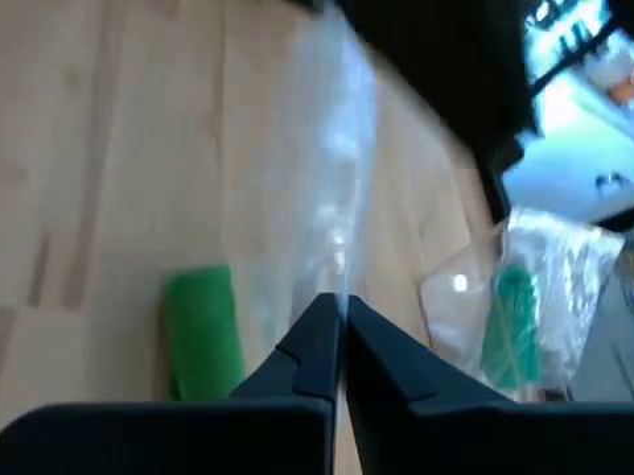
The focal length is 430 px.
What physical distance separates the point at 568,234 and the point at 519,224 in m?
0.062

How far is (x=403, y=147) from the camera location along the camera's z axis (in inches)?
19.87

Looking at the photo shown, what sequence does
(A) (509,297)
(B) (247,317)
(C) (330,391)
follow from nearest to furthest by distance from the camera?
1. (C) (330,391)
2. (B) (247,317)
3. (A) (509,297)

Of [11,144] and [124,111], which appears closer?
[11,144]

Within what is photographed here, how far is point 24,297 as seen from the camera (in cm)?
23.0

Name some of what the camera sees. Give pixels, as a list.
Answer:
- clear plastic bag [332, 186]

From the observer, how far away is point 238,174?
0.352 metres

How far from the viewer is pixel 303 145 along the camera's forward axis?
0.411 metres

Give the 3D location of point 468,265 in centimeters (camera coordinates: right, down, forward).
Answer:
(13.4, 2.5, 38.5)

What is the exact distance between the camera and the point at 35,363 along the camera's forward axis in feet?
0.723

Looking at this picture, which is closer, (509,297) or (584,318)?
(509,297)

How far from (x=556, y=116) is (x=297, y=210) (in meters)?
3.538

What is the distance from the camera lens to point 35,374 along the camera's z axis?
218 mm

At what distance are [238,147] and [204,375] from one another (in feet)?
0.657

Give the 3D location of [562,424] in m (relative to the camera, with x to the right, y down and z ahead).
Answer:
(0.020, 0.016, 0.036)

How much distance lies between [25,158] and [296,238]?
0.199 metres

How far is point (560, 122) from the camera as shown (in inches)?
128.86

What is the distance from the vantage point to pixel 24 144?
266mm
